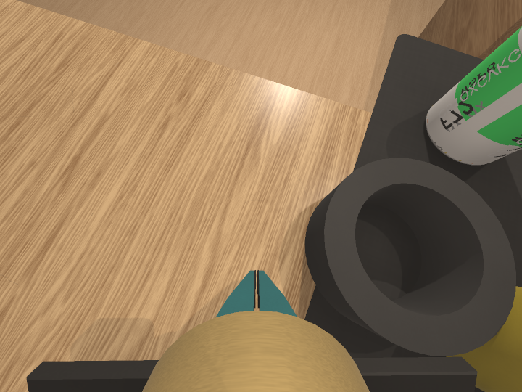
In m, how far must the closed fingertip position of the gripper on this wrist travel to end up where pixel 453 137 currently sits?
0.20

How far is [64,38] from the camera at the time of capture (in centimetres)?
22.9

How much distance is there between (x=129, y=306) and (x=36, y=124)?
7.38 inches

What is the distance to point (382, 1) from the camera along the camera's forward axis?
5.473ft

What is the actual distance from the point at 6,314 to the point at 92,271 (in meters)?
0.06

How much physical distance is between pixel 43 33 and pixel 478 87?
1.345ft

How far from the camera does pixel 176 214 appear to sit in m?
0.17

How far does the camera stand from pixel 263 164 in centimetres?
19.2

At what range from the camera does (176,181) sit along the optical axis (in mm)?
184

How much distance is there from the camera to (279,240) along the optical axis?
6.78 inches

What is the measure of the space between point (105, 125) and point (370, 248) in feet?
0.84

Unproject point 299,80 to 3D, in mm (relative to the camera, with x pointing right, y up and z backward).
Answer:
(250, 742, -1388)

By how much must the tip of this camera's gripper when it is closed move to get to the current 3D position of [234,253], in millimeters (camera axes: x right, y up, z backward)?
(-18, 7, -29)

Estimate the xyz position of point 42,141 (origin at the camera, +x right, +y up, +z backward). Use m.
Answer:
(-0.194, 0.049, -0.191)

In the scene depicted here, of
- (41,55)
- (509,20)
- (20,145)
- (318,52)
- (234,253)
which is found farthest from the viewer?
(318,52)

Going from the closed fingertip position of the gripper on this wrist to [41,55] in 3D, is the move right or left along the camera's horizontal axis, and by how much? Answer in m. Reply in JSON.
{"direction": "left", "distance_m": 0.223}

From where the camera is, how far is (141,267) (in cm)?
16.2

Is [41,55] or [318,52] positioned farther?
[318,52]

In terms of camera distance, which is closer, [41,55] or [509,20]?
[41,55]

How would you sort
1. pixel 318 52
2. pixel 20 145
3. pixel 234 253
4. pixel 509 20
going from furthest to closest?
1. pixel 318 52
2. pixel 509 20
3. pixel 20 145
4. pixel 234 253

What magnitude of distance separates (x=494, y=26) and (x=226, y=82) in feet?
3.72

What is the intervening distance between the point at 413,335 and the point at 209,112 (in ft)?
0.73

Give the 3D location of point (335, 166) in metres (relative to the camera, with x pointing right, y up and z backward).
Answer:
(0.068, 0.027, -0.195)

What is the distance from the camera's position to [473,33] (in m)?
0.86

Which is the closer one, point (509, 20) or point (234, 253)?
point (234, 253)

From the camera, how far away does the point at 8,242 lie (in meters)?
0.16
